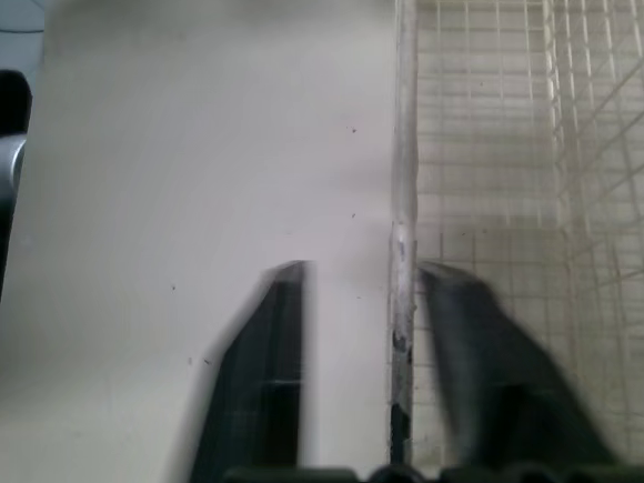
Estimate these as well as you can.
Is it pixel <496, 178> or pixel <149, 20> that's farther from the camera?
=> pixel <149, 20>
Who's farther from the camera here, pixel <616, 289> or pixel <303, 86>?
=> pixel <303, 86>
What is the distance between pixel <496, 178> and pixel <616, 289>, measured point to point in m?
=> 0.066
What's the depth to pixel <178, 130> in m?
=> 0.209
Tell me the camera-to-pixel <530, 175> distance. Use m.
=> 0.186
